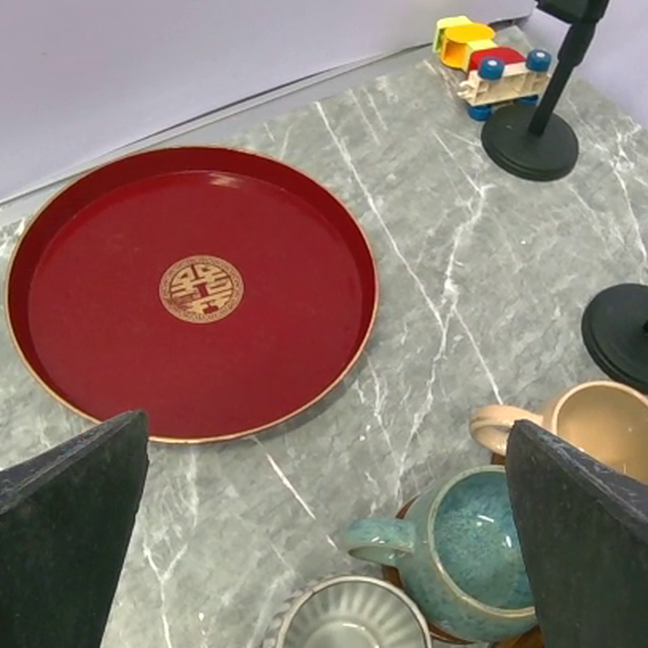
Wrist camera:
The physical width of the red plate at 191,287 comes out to 12 inches.
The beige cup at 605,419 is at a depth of 18 inches.
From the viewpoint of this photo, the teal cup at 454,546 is 17 inches away.
